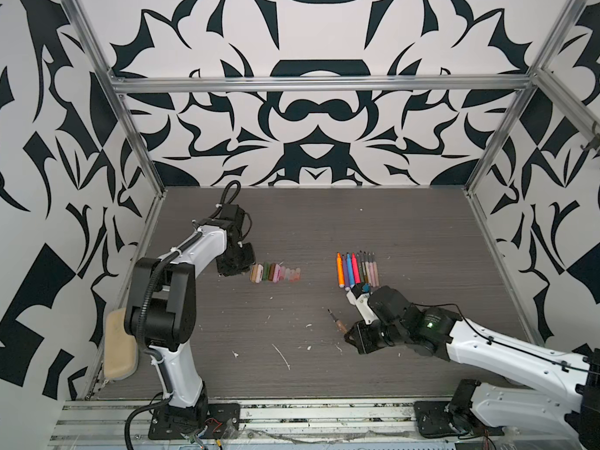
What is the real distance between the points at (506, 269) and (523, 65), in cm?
61.6
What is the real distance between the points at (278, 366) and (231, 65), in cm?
82.3
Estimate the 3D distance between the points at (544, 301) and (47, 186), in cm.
128.4
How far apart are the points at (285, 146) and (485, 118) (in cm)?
65.6
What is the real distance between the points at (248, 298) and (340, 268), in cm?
28.8
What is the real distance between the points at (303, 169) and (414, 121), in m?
0.411
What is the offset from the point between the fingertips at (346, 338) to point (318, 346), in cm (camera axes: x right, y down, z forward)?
-6.4, 4.7, 6.7
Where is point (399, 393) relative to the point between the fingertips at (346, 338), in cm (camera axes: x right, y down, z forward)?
12.8, 13.4, -0.1
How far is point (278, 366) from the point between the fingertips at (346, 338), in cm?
19.1
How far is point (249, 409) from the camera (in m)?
0.773
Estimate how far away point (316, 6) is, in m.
0.817
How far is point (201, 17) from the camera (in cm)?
82.7
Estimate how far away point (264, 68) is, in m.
0.937
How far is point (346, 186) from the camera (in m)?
1.268
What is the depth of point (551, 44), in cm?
85.4
